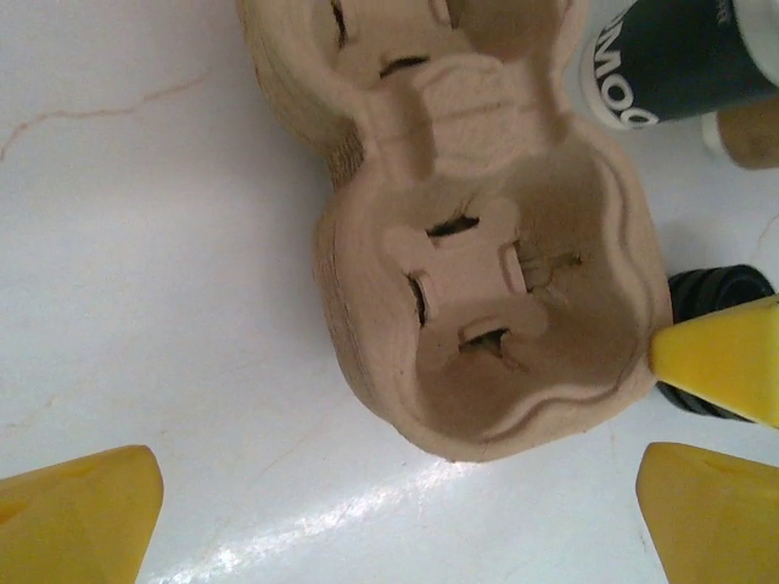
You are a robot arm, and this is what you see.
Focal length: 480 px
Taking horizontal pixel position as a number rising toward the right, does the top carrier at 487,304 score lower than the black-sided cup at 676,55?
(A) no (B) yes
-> B
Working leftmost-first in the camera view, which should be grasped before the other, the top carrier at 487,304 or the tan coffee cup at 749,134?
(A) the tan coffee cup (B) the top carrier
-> B
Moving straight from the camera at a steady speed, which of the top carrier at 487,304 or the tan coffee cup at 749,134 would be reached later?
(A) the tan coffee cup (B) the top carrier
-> A
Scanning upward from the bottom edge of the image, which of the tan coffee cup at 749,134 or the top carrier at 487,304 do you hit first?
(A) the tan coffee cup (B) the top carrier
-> B
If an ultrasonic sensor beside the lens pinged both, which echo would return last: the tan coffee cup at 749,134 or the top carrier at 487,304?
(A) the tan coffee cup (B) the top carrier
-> A
